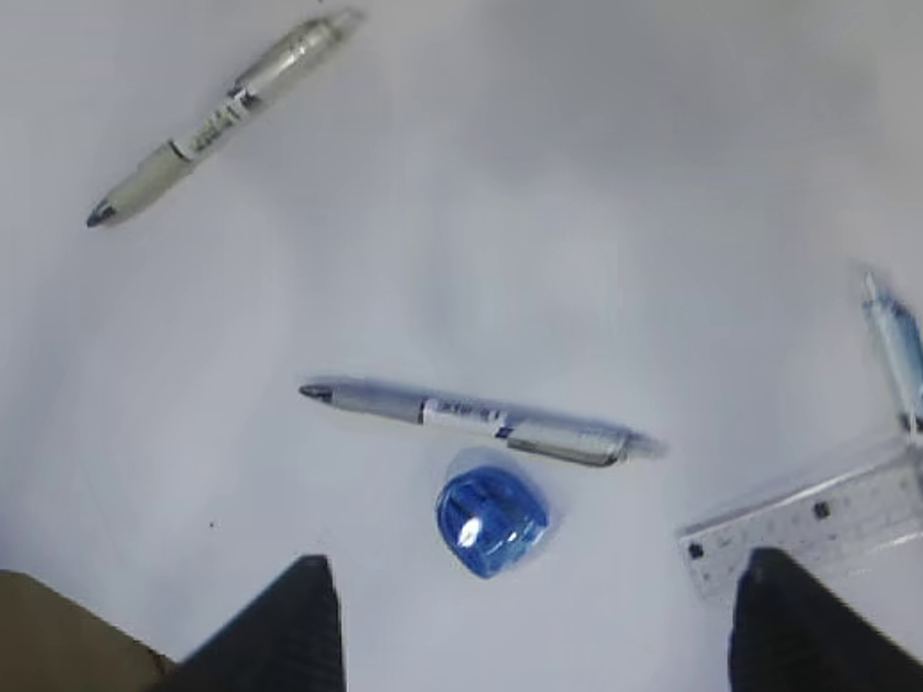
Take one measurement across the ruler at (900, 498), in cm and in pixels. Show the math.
Real span ≈ 3.0 cm
Edges: (888, 459), (913, 537)
Span in the image = √((913 − 888)² + (537 − 459)²) = 82 px
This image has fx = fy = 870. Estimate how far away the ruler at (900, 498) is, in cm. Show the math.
Distance = focal length × real span ÷ span in the image = 870 × 3.0 ÷ 82 = 31.8 cm
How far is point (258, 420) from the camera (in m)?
0.379
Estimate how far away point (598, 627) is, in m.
0.350
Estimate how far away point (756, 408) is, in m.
0.333
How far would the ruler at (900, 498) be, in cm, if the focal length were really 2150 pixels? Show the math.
Distance = focal length × real span ÷ span in the image = 2150 × 3.0 ÷ 82 = 78.7 cm
